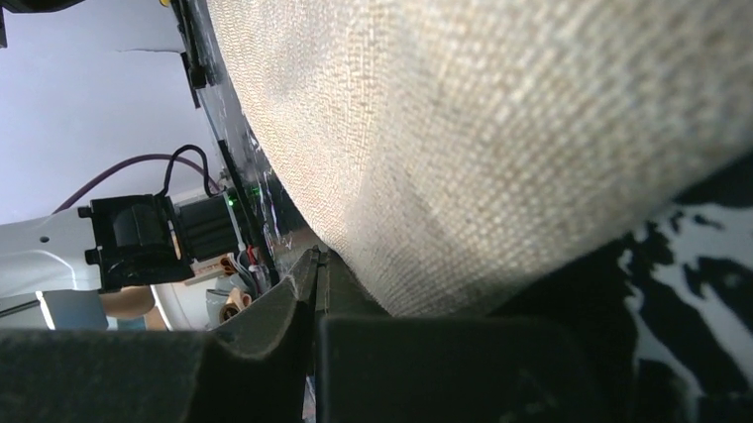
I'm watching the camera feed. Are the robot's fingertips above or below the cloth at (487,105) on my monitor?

Below.

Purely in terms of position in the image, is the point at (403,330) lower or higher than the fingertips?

Lower.

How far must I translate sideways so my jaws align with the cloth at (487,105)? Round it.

3 centimeters to the right.

